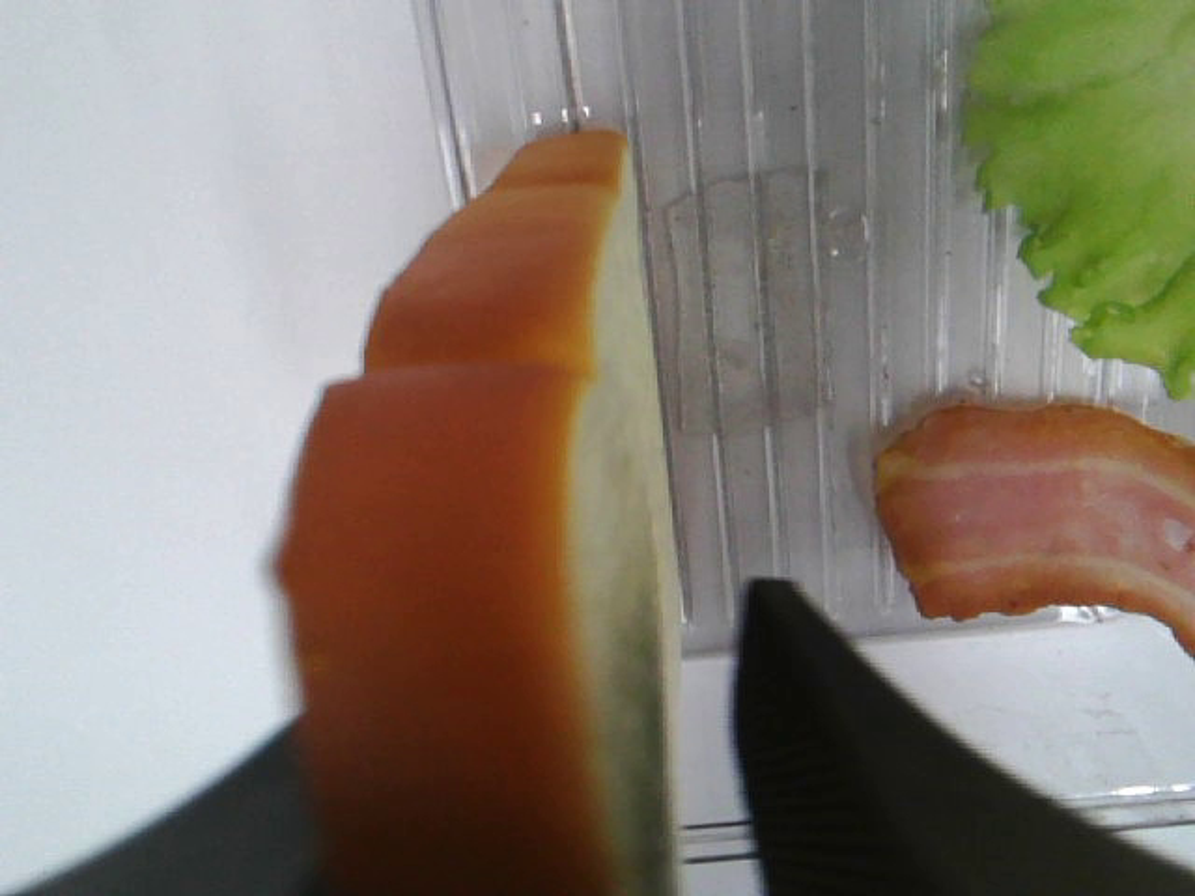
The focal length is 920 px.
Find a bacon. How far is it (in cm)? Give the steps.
Position in the image: (1014, 508)
Edges: (1028, 611), (1057, 406)
Size in the image = sqrt((1057 - 1028)**2 + (611 - 406)**2) = 207 px
Physical size ~ 4.6 cm
Distance from the camera = focal length * physical size / size in the image = 920 * 4.6 / 207 = 20.4 cm
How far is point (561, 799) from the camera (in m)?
0.065
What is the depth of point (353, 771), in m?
0.062
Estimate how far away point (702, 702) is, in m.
0.217
